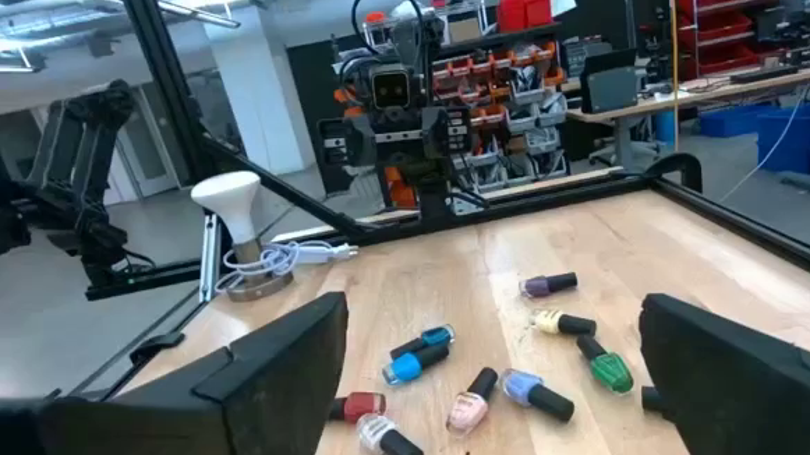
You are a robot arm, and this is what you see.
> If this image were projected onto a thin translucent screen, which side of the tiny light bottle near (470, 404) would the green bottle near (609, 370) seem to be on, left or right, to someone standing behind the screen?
left
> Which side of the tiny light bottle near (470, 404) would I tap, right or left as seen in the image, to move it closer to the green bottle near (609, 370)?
left
